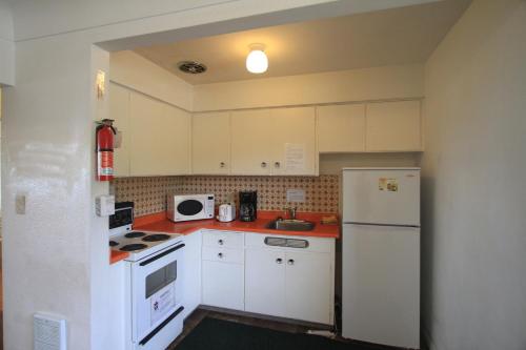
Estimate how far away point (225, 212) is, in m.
2.80
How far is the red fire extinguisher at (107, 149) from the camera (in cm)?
146.7
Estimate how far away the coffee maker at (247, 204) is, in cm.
289.1
